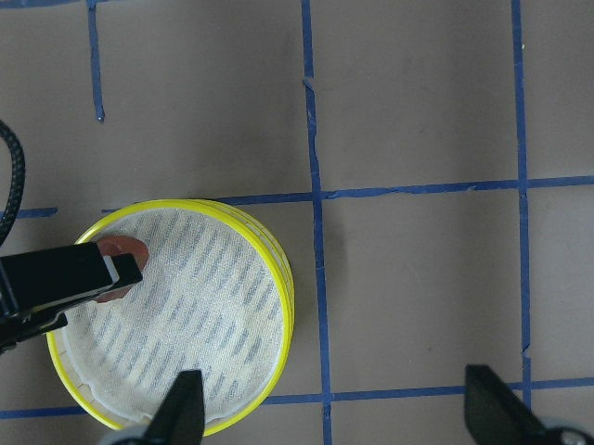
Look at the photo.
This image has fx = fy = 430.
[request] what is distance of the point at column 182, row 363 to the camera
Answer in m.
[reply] 0.420
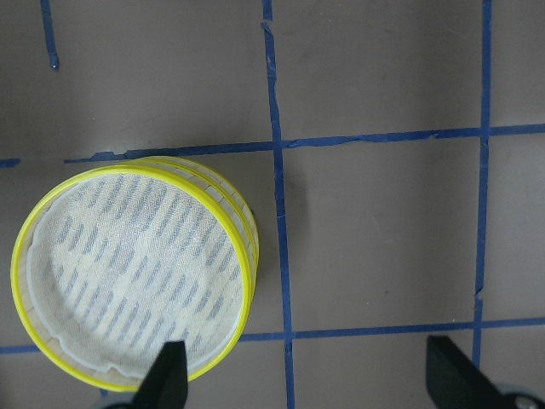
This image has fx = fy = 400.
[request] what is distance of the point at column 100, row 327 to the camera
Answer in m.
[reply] 0.403
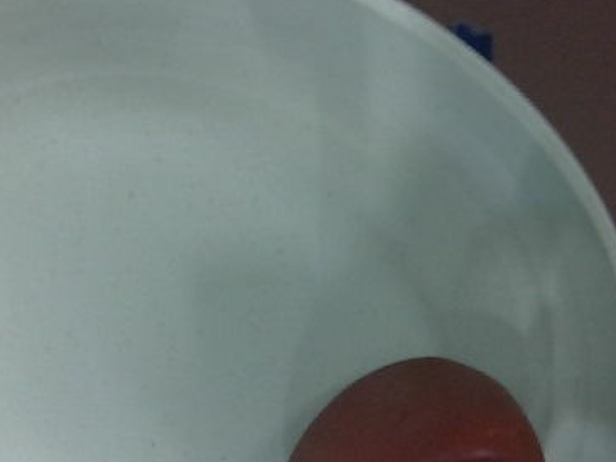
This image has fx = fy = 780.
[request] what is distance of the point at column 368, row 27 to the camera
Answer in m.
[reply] 0.124
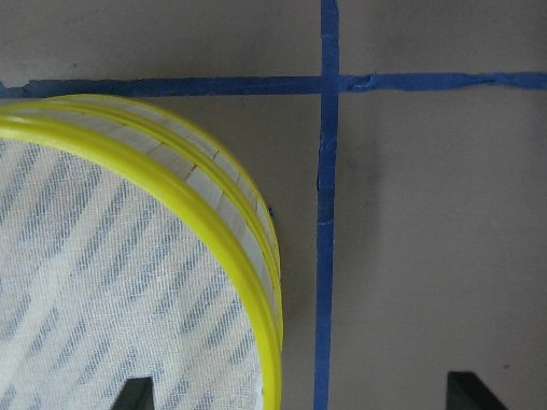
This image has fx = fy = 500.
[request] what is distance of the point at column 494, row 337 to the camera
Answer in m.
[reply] 0.334
